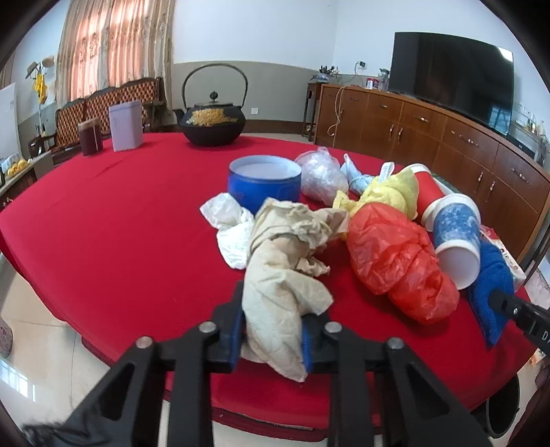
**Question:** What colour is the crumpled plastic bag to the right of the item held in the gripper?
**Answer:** The crumpled plastic bag is red.

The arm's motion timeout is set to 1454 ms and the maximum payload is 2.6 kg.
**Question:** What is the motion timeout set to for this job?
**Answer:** The motion timeout is set to 1454 ms.

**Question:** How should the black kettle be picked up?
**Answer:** Grip it by the tall arched handle on top and lift it slowly while keeping it level.

**Question:** From the camera's point of view, which is nearer: the crumpled tan paper located at <285, 275> or the desk located at <103, 223>?
**Answer:** crumpled tan paper

**Question:** between the surface at <107, 336> and the surface at <196, 173> which is further from camera
**Answer:** surface at <196, 173>

**Question:** Estimate how far from the lens the surface at <402, 330> is. (in inches) Number only.
**Answer:** 4.6

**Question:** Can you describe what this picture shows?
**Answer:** A gripper holds a crumpled beige item over a large covered table scattered with bags, cups and containers, with a kettle farther back and a television on a wooden cabinet behind.

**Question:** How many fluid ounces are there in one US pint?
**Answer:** There are 16 US fluid ounces in one US pint.

